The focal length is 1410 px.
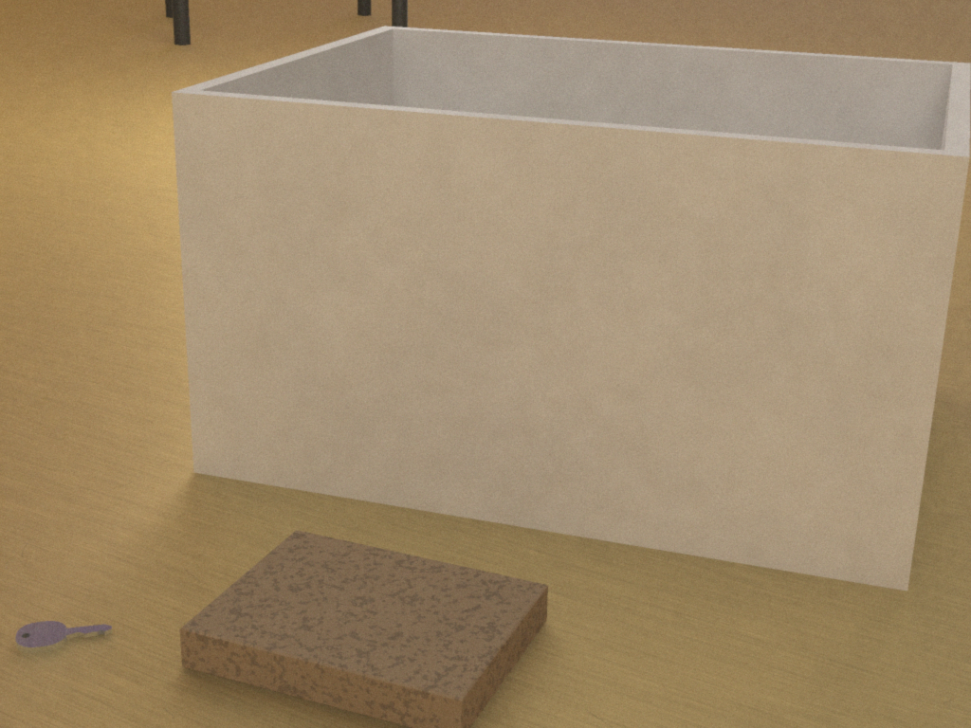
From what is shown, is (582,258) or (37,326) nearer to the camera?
(582,258)

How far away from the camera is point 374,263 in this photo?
2.416 ft

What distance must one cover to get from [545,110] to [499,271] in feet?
0.972

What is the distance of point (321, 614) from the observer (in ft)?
2.075

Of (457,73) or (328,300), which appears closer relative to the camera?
(328,300)

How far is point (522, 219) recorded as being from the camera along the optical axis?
2.306 feet

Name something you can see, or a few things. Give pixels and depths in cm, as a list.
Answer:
- box [369, 630]: 62.1 cm

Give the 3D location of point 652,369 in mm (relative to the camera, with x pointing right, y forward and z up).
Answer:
(84, 708, -3)

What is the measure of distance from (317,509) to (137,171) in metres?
0.854

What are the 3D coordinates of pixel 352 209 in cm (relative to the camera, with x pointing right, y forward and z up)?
(-6.9, 73.0, 8.0)

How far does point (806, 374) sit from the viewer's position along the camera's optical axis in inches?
26.92

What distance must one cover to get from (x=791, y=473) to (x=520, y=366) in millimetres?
147

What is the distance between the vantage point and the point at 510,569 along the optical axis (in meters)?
0.717

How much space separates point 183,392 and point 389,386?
229mm

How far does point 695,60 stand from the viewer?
937 mm

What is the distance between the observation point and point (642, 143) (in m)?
0.671

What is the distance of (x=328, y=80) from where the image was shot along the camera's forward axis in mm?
901
